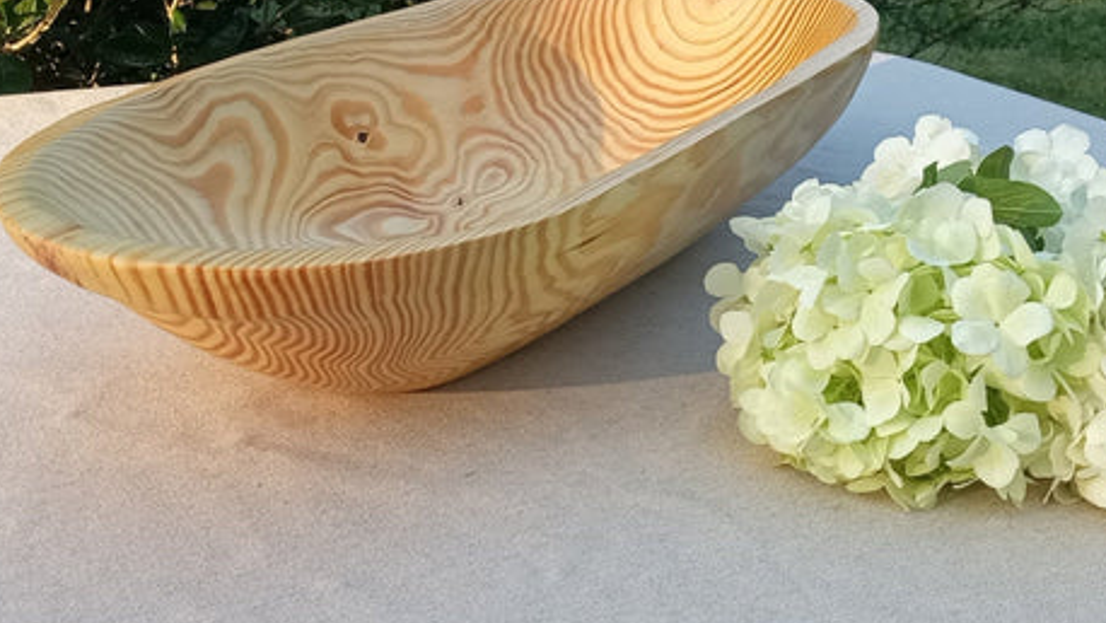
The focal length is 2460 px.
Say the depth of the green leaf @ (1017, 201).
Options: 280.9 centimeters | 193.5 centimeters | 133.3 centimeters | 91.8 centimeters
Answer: 91.8 centimeters
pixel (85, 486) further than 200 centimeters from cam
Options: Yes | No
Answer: No
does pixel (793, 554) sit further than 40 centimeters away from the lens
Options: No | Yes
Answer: Yes
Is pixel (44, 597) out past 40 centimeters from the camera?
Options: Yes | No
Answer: Yes
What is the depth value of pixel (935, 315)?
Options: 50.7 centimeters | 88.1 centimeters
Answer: 88.1 centimeters
